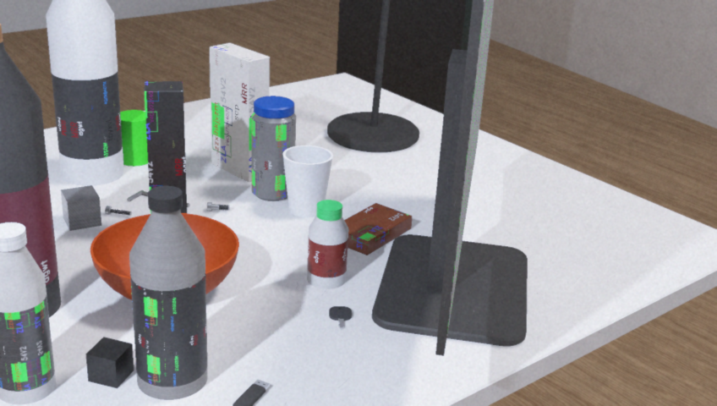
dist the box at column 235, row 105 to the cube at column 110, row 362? 52.5 cm.
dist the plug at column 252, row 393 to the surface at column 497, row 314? 30.0 cm.
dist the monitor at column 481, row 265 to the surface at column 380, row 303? 16.0 cm.
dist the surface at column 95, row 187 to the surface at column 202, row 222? 27.0 cm.
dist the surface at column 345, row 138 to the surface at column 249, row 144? 21.2 cm.
